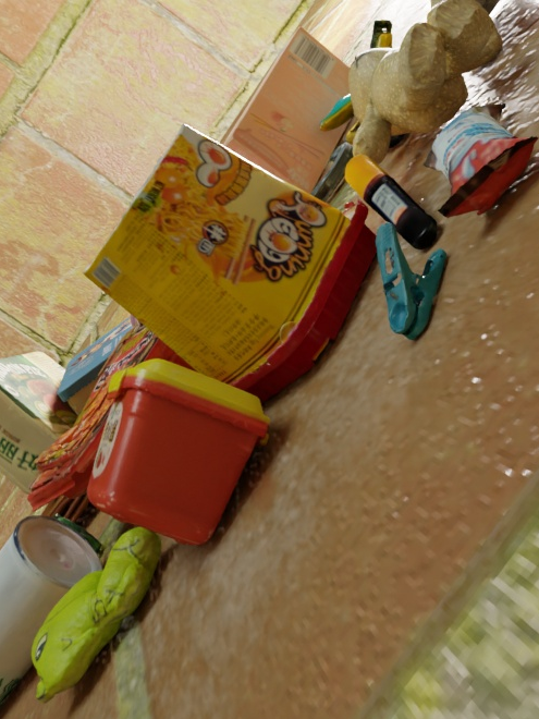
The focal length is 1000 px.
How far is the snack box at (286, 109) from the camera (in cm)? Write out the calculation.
Edge pixels: (333, 54), (264, 169)
Real span parallel to the image plane ~ 11.7 cm
Apparent span = sqrt((333 - 264)**2 + (169 - 54)**2) = 134 px
Depth = focal length * real span / apparent span = 1000 * 11.7 / 134 = 87.3 cm
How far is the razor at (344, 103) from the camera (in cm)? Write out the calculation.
Edge pixels: (389, 20), (329, 129)
Real span parallel to the image plane ~ 10.8 cm
Apparent span = sqrt((389 - 329)**2 + (129 - 20)**2) = 124 px
Depth = focal length * real span / apparent span = 1000 * 10.8 / 124 = 87.1 cm
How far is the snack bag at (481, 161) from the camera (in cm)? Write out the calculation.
Edge pixels: (526, 137), (449, 216)
Real span parallel to the image plane ~ 4.8 cm
Apparent span = sqrt((526 - 449)**2 + (216 - 137)**2) = 110 px
Depth = focal length * real span / apparent span = 1000 * 4.8 / 110 = 43.6 cm
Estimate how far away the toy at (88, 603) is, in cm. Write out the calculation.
Edge pixels: (161, 538), (35, 694)
Real span parallel to the image plane ~ 11.0 cm
Apparent span = sqrt((161 - 35)**2 + (694 - 538)**2) = 201 px
Depth = focal length * real span / apparent span = 1000 * 11.0 / 201 = 54.7 cm
